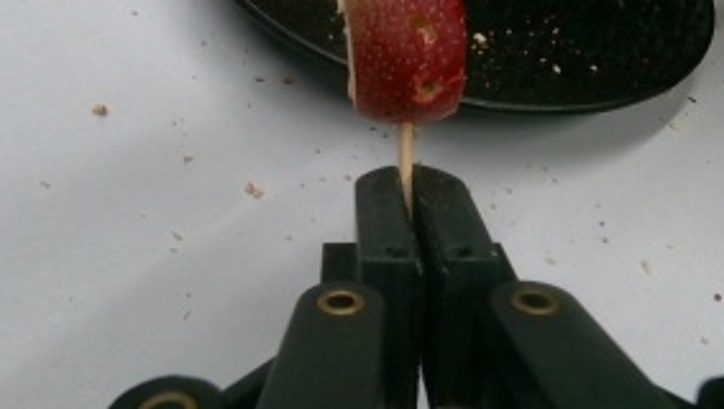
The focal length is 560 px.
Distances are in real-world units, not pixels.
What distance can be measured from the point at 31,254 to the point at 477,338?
0.115 m

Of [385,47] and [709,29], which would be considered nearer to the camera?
[385,47]

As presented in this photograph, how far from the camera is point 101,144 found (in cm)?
15.8

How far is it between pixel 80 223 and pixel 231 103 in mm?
59

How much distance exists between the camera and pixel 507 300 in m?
0.069

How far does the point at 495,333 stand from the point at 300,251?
88 millimetres

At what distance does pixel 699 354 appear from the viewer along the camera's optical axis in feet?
0.496

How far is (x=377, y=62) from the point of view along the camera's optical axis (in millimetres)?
81

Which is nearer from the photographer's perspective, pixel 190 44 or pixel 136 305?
pixel 136 305

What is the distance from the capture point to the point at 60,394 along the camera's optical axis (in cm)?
11.9

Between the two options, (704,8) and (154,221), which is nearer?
(154,221)

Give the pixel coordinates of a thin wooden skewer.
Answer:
[402, 149]

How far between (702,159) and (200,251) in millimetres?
172

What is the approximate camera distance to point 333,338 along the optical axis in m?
0.065

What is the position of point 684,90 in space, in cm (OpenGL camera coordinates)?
(12.6, 4.5, -21.7)

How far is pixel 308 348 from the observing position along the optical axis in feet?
0.209

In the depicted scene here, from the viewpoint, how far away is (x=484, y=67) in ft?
0.599

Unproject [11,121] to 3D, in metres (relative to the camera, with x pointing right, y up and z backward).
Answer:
(-0.102, 0.024, -0.157)
